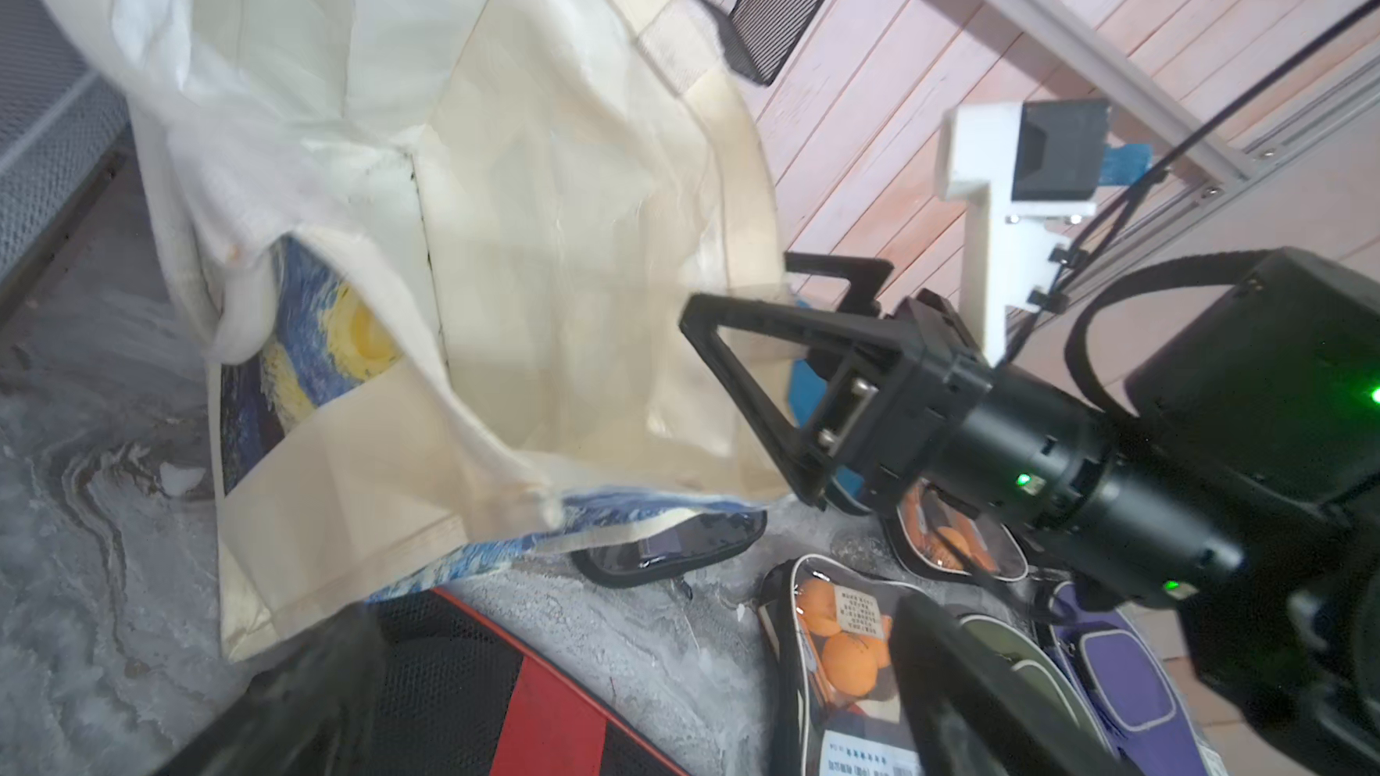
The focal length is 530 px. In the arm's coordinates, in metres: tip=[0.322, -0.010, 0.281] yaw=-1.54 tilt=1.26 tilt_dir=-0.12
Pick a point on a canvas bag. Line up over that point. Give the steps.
Canvas bag: pixel (455, 173)
Spot straight below the gripper: (428, 766)
Offset right in the picture ≈ -0.074 m (measured in the arm's xy plane; from this camera angle, the point appears right of the landing spot)
Offset up in the picture ≈ 0.289 m
Picture right, in the arm's axes = (cos(yaw), sin(yaw)) = (cos(-1.54), sin(-1.54)) = (0.031, -1.000)
Picture up, in the arm's axes = (-sin(yaw), cos(yaw)) = (1.000, 0.031)
Move = offset right × picture right + offset up × picture up = -0.074 × (0.031, -1.000) + 0.289 × (1.000, 0.031) = (0.287, 0.083) m
Target = tip + move = (0.322, -0.010) + (0.287, 0.083) = (0.609, 0.073) m
Length of the move = √(0.287² + 0.083²) = 0.299 m
Lined up already (within 0.02 m)? 0.299 ≥ 0.02, so no
